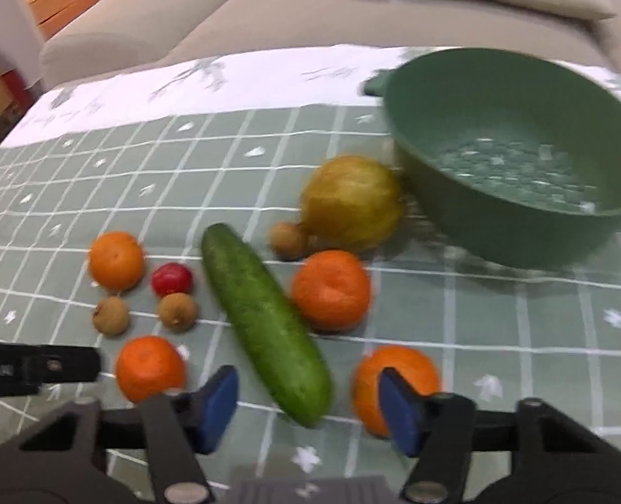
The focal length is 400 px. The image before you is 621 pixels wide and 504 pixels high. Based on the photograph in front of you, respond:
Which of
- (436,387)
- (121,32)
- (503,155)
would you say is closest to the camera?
(436,387)

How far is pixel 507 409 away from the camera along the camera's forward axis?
0.199 meters

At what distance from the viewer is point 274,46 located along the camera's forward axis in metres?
0.532

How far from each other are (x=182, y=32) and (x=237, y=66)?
0.307 m

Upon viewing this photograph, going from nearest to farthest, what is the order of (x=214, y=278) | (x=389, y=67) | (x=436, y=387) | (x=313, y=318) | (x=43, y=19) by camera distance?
(x=436, y=387) → (x=313, y=318) → (x=214, y=278) → (x=389, y=67) → (x=43, y=19)

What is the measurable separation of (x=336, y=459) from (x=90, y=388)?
17.8cm

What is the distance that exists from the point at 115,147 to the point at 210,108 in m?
0.121

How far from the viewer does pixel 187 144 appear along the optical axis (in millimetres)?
404

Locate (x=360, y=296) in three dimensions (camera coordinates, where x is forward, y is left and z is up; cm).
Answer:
(22.8, -2.8, -2.4)

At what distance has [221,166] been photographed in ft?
1.208

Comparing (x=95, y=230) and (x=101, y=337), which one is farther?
(x=95, y=230)

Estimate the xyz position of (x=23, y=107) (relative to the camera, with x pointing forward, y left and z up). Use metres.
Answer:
(1.611, 1.442, 0.759)

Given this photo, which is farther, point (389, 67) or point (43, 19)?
point (43, 19)

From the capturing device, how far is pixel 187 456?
0.215 feet

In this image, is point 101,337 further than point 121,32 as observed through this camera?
No

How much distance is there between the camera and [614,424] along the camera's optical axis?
178 mm

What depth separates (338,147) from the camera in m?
0.359

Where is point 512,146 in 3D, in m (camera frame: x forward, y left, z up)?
(0.327, -0.180, 0.096)

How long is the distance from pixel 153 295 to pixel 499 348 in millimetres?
241

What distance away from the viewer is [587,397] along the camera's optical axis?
19.2 centimetres

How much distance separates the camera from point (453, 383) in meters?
0.215

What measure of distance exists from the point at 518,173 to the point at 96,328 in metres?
0.351

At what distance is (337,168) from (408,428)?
7.24 inches
